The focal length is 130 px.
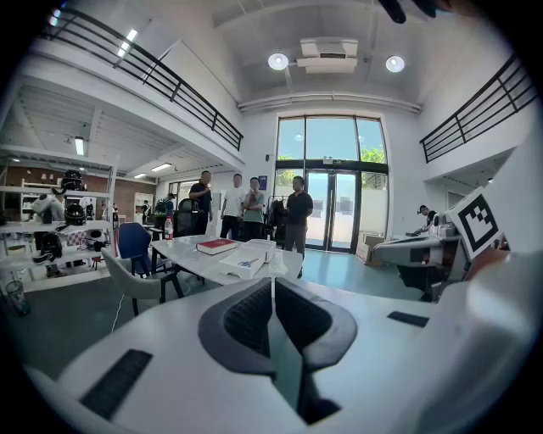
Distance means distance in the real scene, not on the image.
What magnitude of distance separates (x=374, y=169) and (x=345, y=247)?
246.3 centimetres

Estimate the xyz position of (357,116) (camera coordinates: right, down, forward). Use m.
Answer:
(2.815, -3.288, 3.074)

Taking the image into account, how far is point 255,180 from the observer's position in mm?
2417

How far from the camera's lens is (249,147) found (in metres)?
3.962

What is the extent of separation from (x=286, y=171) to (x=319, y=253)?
8.639 feet

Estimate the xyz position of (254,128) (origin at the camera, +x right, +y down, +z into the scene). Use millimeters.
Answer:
(-570, -3083, 3922)

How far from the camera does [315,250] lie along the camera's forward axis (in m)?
3.639

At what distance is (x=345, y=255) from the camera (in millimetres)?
3163

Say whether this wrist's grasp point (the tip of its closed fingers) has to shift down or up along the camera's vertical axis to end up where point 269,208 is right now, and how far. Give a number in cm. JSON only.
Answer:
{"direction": "up", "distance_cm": 28.2}

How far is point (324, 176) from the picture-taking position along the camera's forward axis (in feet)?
11.651

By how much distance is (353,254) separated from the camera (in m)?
3.199

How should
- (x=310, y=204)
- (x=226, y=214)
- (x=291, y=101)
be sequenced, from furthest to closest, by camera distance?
(x=291, y=101) > (x=226, y=214) > (x=310, y=204)

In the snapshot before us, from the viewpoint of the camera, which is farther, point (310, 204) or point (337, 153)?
point (337, 153)

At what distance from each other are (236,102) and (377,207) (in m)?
5.686

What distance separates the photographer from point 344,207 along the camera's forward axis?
3406mm

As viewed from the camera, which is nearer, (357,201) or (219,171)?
(357,201)

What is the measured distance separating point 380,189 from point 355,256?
210.5cm

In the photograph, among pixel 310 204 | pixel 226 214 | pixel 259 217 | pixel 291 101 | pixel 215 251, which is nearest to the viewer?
pixel 215 251

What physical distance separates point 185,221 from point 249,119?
4468mm

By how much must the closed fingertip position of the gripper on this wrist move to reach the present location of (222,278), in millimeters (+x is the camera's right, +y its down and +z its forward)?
(-228, 226, 418)

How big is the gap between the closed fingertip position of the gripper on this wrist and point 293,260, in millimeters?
781

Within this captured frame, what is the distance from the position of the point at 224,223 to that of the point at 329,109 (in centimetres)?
456.8

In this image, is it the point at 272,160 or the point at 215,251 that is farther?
the point at 272,160

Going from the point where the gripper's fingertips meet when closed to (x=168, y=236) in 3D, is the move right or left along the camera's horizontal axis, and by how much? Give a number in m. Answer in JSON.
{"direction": "left", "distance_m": 0.824}

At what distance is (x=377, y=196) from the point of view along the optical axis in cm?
310.1

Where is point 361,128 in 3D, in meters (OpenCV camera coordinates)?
(2.856, -2.830, 3.111)

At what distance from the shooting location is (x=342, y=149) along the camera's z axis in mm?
3335
